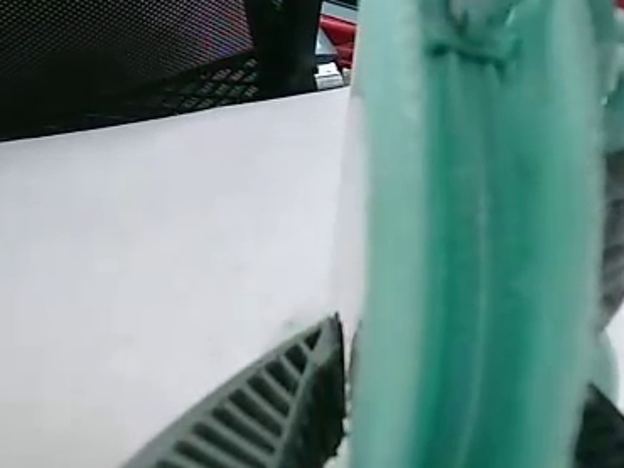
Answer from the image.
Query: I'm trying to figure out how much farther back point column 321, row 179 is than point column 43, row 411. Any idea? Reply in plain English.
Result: About 9.3 cm further away.
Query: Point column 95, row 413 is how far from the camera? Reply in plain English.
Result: I'd say 28.5 cm.
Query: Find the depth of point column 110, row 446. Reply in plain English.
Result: It's about 27.5 cm away.
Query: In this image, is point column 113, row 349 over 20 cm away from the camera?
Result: yes
